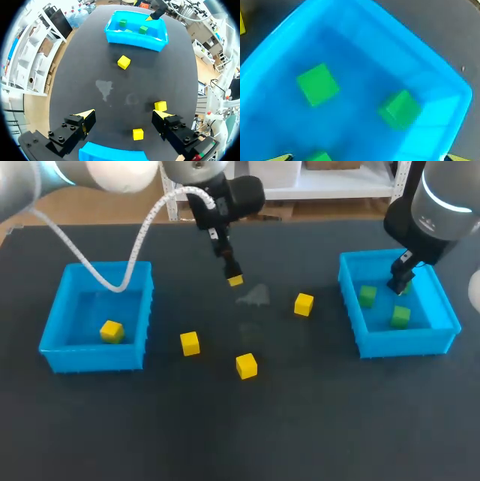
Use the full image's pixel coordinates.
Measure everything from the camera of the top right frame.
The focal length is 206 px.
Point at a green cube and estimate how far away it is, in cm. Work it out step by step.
Pixel: (319, 83)
Edge pixels: (309, 69), (327, 100)
Size in the image = √((327 − 309)² + (100 − 69)²) = 36 px
Actual size ≈ 3.2 cm
Depth = focal length × actual size ÷ size in the image = 206 × 3.2 ÷ 36 = 18.3 cm
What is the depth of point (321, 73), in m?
0.175
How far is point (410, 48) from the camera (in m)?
0.179
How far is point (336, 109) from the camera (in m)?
0.204
